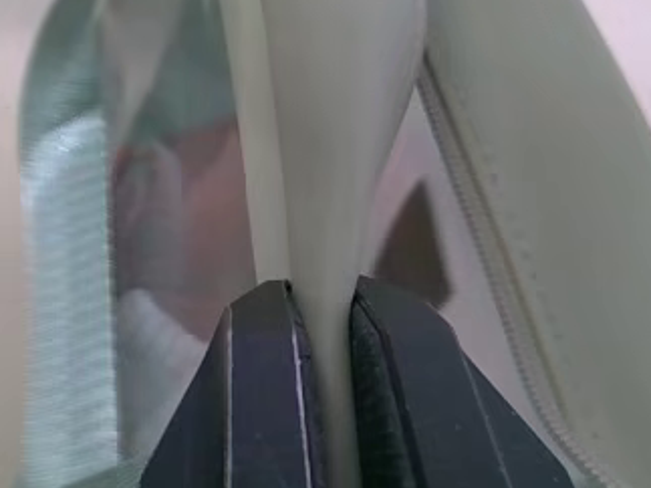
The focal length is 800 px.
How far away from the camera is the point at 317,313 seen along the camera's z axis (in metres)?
0.08

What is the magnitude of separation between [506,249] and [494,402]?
40 mm

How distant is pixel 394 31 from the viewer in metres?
0.11

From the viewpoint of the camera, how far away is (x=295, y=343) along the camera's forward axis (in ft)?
0.25

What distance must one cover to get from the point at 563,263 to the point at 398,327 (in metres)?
0.04

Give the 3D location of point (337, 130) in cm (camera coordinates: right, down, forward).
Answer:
(0.1, -1.3, 9.6)

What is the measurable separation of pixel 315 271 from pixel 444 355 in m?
0.02

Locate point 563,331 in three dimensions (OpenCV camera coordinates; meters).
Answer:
(0.030, 0.011, 0.105)

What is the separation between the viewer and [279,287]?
84 millimetres

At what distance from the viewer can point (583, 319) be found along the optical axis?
0.348 feet

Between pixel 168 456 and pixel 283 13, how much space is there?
59 mm

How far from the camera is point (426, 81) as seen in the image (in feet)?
0.40

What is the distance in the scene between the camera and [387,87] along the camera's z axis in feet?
0.34

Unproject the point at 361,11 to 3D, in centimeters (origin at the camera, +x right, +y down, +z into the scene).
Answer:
(0.5, -3.0, 10.5)

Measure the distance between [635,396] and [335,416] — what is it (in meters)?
0.05

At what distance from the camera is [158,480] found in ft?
0.21

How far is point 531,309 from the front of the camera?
0.10 m

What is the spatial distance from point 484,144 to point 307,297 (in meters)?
0.04
